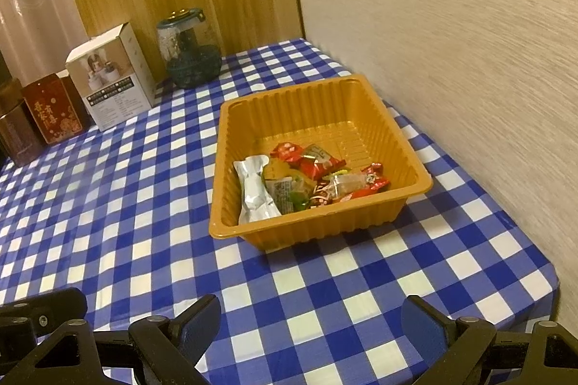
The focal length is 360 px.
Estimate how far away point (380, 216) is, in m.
0.355
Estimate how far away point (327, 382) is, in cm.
26.7
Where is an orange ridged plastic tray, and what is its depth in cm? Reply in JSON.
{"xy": [340, 112], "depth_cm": 51.4}
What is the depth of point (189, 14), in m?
0.615
